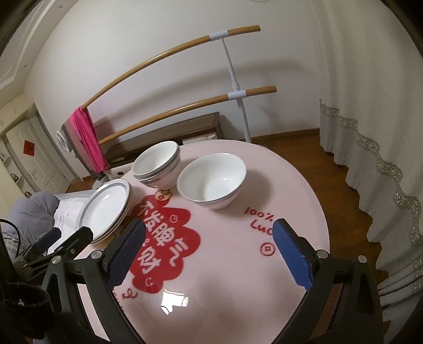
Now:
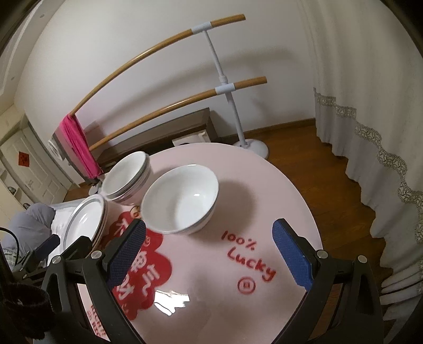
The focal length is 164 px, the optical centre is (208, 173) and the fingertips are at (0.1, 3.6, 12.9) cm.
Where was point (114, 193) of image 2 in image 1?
[144, 174]
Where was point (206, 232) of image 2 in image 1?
[230, 209]
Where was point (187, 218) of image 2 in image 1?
[214, 197]
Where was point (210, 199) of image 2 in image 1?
[237, 182]
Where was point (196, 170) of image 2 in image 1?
[226, 158]
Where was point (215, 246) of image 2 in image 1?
[238, 219]
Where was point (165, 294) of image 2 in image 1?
[194, 262]
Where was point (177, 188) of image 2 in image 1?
[207, 172]
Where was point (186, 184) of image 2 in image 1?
[215, 169]
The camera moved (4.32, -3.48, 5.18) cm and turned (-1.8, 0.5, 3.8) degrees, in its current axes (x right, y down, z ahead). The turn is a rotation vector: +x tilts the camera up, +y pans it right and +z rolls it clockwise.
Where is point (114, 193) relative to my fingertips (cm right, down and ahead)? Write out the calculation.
In image 1: (144, 174)
Lens distortion: too large to triangulate
Estimated depth ≈ 25.3 cm
Right of the camera ≈ -16.6 cm
Down from the camera ≈ 3.5 cm
Offset = (right, down, depth) - fingertips = (-16.6, 3.5, 25.3) - (0.1, 3.6, 12.9) = (-16.7, -0.1, 12.4) cm
Would closing now pinch that exact spot? no
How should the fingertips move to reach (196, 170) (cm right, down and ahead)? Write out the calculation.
In image 1: (226, 158)
Lens distortion: small
Without the rotation = (226, 158) rotated by (1.8, -0.5, -3.8) degrees = (223, 152)
Disparity in x = 223 - 196 = 27 px
Pixels from centre = 223 - 208 = 15 px
Depth = (focal length * move right - pixels from centre * move ahead) / disparity = (164 * 4.32 - 15 * 5.18) / 27 = (708.48 - 77.7) / 27 = 630.78 / 27 = 23.4 cm
Right of the camera = (x - centre x) * depth / focal length = (196 - 208) * 23.4 / 164 = -1.7 cm
Down from the camera = (y - centre y) * depth / focal length = (170 - 173) * 23.4 / 164 = -0.4 cm
Offset = (right, down, depth) - fingertips = (-1.7, -0.4, 23.4) - (0.1, 3.6, 12.9) = (-1.8, -4.0, 10.5) cm
Would closing now pinch that exact spot? no
